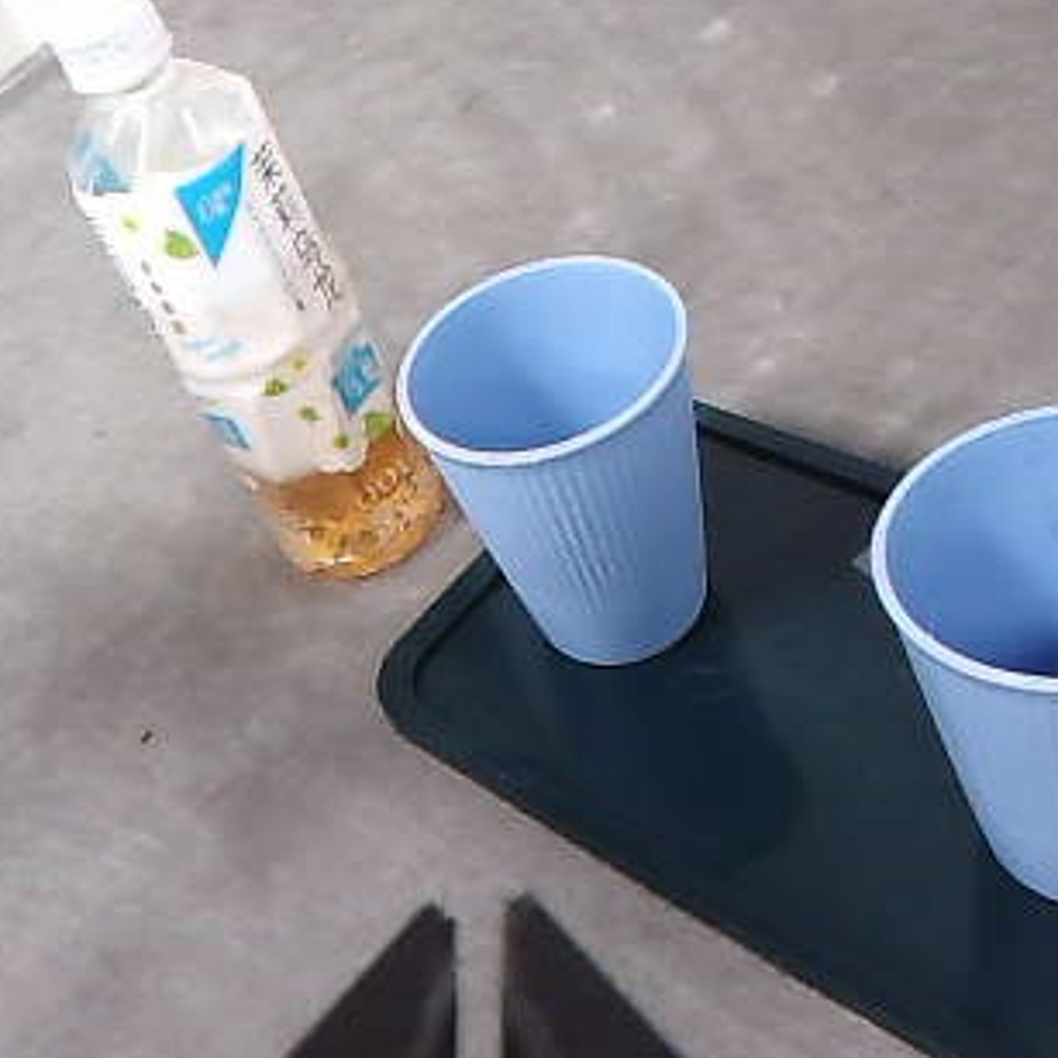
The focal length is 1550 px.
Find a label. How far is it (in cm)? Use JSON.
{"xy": [218, 249], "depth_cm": 43.2}
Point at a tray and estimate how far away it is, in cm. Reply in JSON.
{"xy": [756, 773], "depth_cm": 43.9}
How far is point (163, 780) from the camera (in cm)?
51.0
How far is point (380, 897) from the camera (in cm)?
45.4
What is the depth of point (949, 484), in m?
0.364
